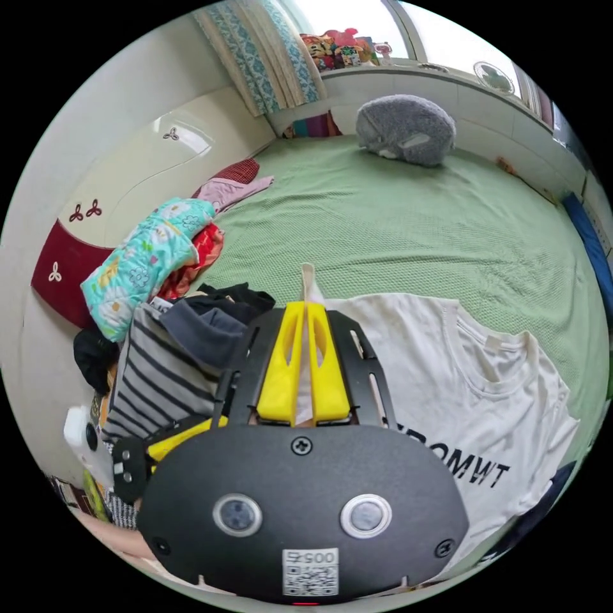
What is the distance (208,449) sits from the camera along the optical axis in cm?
4.1

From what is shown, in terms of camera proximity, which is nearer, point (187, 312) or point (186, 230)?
point (187, 312)

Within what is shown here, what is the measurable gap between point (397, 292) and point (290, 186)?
1.704 feet

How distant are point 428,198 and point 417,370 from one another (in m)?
0.446

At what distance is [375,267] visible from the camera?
0.304 meters

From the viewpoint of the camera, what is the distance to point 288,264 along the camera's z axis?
36.3 centimetres

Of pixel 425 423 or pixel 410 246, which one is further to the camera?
pixel 410 246

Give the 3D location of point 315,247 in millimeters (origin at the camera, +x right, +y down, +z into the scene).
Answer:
(13, -135, 363)

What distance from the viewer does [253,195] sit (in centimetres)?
58.7

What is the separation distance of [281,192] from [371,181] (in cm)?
29.7

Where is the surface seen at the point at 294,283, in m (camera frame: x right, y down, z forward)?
(-0.028, -0.054, 0.337)

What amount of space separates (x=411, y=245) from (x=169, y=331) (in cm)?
41.9

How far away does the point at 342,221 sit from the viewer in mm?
376

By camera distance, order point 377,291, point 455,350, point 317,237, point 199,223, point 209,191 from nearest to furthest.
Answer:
point 455,350
point 377,291
point 317,237
point 199,223
point 209,191

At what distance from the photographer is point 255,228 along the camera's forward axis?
47.6 centimetres

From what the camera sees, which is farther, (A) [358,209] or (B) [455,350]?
(A) [358,209]

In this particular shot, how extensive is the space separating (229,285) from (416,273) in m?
0.395

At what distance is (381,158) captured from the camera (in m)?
0.502

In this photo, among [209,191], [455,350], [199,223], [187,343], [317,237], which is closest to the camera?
[187,343]

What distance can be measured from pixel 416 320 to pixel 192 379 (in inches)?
12.48

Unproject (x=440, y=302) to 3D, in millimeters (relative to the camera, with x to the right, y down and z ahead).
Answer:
(207, -14, 235)

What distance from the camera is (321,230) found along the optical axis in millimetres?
383

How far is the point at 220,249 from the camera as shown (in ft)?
1.595
